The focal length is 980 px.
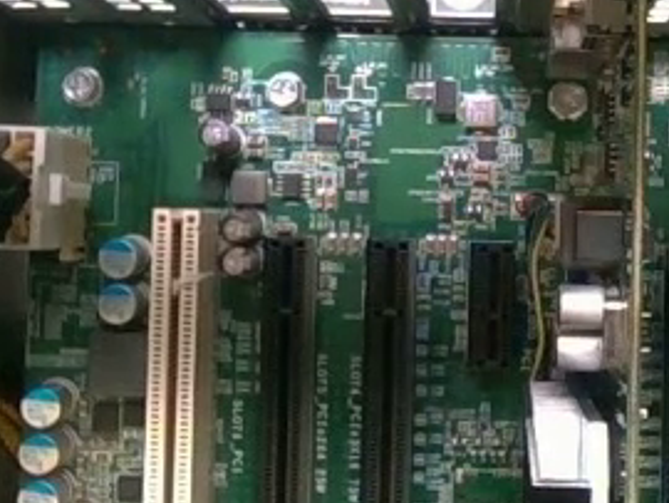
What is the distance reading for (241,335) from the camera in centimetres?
20.4

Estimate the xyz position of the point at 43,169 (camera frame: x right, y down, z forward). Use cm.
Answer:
(-5.2, -1.5, 18.7)

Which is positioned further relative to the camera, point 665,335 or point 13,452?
point 13,452

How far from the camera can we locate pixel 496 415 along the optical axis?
19.9 cm

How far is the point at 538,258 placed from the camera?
0.636 ft

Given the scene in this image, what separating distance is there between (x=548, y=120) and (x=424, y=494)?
8.0 centimetres

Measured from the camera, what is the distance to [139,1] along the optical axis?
0.19m

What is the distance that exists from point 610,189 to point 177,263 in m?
0.09

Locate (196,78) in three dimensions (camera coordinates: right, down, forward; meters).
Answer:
(-0.028, -0.036, 0.206)

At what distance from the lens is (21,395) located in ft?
0.70

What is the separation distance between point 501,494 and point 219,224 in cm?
7.9

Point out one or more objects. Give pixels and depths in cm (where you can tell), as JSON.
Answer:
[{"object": "motherboard", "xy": [370, 132], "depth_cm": 20.1}, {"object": "gpu", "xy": [588, 308]}]

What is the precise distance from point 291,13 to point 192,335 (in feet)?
0.21

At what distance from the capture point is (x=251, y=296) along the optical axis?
0.20m

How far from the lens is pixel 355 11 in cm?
19.1

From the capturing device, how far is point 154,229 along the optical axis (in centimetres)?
19.4
